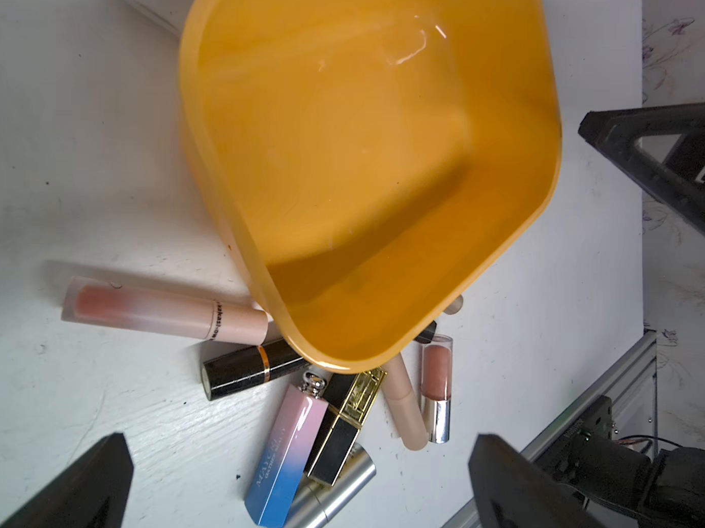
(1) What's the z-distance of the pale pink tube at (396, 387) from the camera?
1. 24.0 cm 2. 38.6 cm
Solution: 1
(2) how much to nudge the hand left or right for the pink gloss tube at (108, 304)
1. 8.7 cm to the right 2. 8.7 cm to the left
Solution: 2
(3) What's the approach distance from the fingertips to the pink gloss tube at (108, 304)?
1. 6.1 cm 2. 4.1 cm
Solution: 1
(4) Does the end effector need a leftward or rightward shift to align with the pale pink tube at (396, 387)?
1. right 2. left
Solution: 1
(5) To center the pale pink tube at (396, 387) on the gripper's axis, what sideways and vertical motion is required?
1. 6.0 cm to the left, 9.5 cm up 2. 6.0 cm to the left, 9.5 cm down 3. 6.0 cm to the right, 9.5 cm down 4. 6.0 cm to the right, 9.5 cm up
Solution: 3
